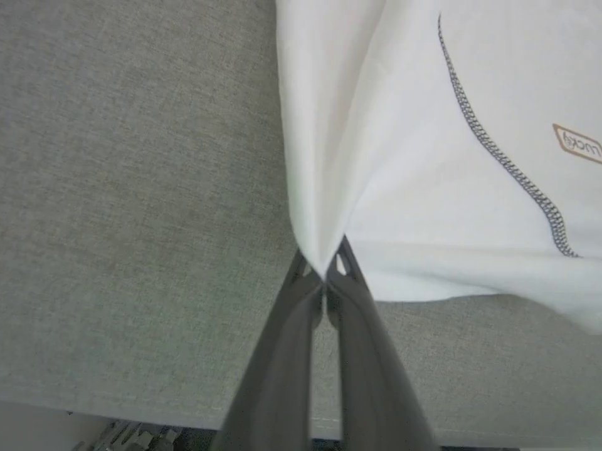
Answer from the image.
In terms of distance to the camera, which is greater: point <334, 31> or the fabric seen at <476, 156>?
It's the fabric seen at <476, 156>.
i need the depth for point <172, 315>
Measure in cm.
14.2 cm, roughly.
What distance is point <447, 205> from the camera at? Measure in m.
Close to 0.170 m.
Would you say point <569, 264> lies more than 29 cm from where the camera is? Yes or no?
No
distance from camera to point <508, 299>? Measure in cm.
Looks like 20.6 cm.
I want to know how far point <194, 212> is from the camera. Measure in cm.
14.3 cm, roughly.
